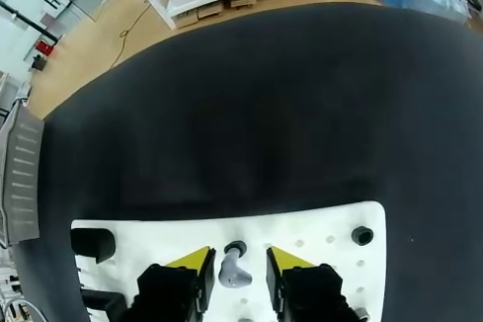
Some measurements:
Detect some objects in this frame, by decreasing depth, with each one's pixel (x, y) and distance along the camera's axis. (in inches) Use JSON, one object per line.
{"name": "cardboard box", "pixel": [191, 17], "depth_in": 44.8}
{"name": "cardboard box", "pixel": [215, 8], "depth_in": 42.8}
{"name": "black cylindrical cap", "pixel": [361, 235], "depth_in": 4.2}
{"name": "gray plastic part", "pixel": [231, 276], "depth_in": 3.7}

